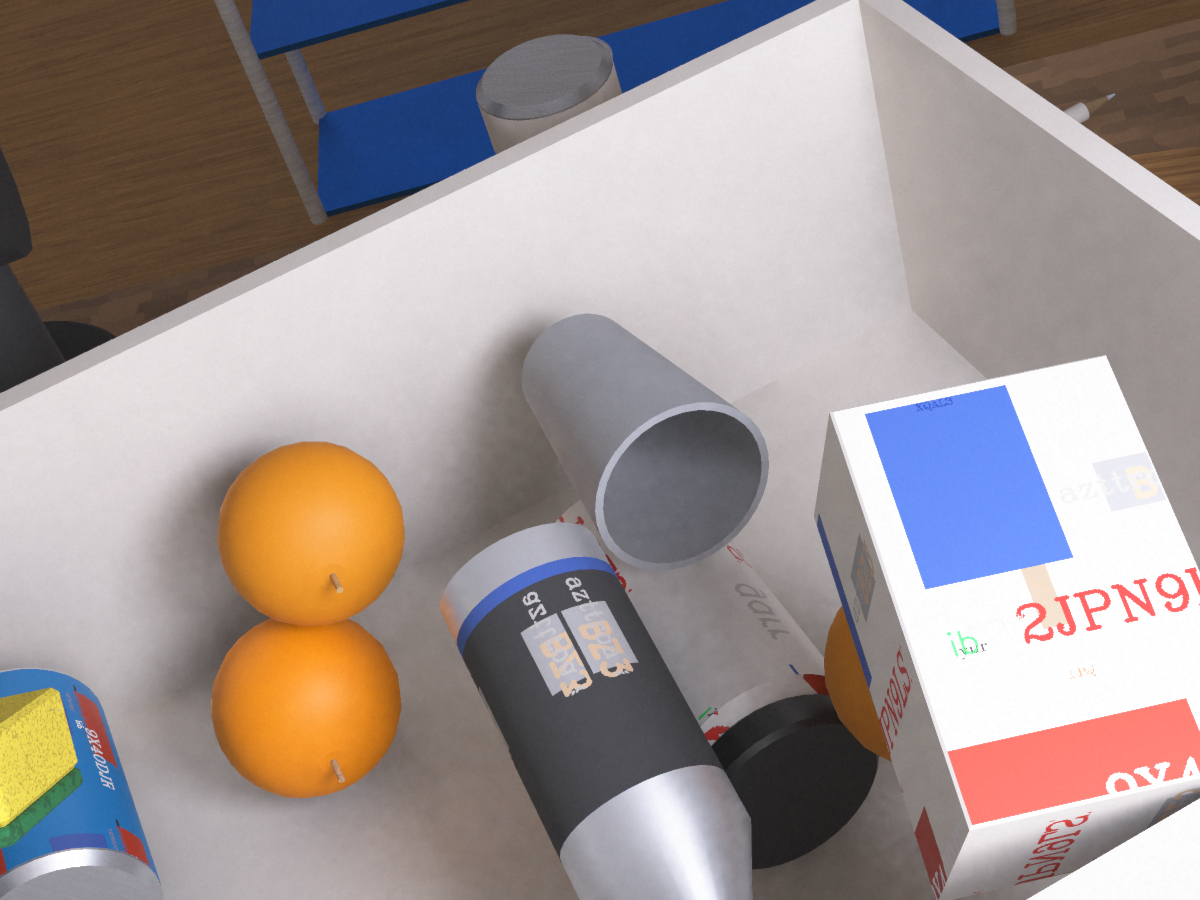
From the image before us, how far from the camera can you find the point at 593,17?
8.293 feet

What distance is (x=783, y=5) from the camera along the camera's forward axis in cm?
241.2

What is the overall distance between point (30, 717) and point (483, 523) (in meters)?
0.273

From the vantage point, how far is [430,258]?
72.1cm

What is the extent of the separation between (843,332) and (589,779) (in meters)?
0.334

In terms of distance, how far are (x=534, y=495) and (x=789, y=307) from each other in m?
0.141

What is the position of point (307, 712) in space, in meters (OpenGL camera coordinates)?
(-0.109, -0.098, -0.680)

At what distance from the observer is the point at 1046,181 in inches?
26.05

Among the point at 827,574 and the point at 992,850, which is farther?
the point at 827,574

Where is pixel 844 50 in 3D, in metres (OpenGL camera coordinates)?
(0.100, 0.164, -0.749)

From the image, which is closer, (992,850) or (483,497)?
(992,850)

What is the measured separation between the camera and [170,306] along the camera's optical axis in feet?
3.317

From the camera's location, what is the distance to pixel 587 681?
58.1 centimetres

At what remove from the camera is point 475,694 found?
2.447ft

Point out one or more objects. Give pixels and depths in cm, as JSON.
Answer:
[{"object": "cup", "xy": [665, 469], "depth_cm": 69.8}]

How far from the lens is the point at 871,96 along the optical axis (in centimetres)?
76.8

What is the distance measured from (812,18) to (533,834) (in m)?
0.340

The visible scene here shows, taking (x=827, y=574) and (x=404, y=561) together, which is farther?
(x=404, y=561)
